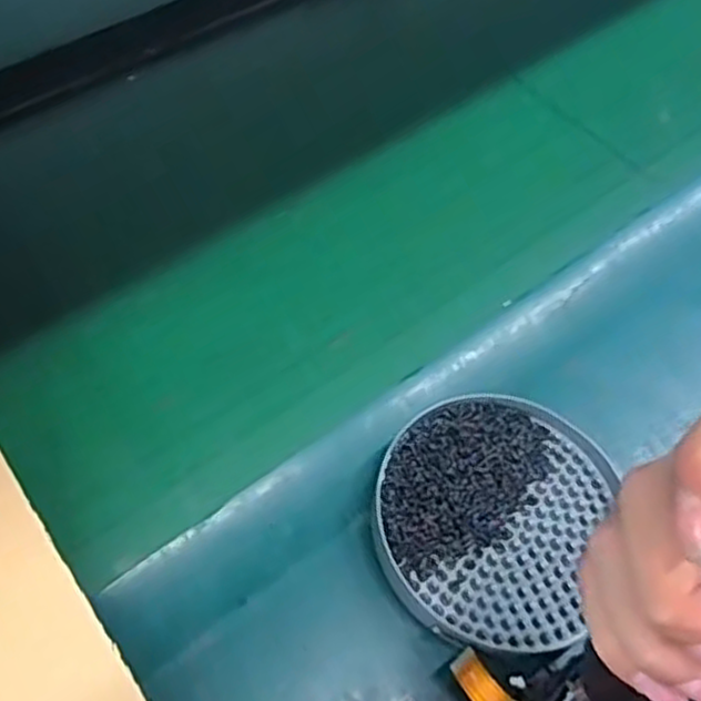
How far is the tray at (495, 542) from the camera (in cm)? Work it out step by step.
Endpoints: (492, 394), (492, 656)
True size ≈ 11.9 cm
Size in the image = 656 - 394 = 262 px
Focal length ≈ 800 px
Distance from the camera = focal length × true size / size in the image = 800 × 11.9 / 262 = 36.3 cm
